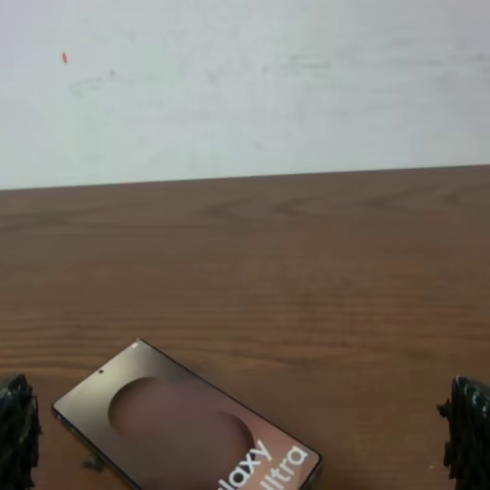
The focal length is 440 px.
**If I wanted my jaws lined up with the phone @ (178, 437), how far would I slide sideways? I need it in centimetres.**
Left 4.5 cm

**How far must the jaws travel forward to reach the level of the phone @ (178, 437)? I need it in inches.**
Approximately 4.7 in

